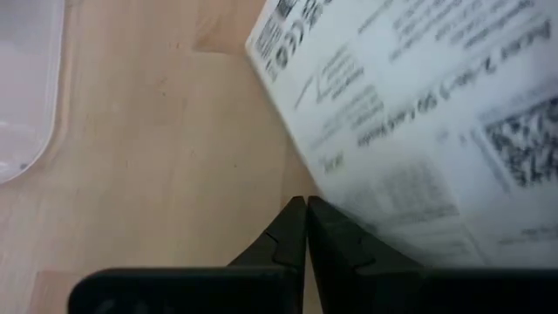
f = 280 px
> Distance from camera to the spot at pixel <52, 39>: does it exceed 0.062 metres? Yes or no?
yes
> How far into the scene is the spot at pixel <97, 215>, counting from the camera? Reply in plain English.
0.101 metres.
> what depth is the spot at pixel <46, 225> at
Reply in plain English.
Roughly 0.099 metres from the viewpoint.
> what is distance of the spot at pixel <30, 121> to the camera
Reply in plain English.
0.103 metres from the camera.
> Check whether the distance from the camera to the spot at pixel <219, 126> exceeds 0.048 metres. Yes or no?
yes
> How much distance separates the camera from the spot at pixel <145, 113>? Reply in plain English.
It's about 0.106 metres away.
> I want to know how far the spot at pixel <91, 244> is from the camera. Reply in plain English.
Somewhere near 0.100 metres.
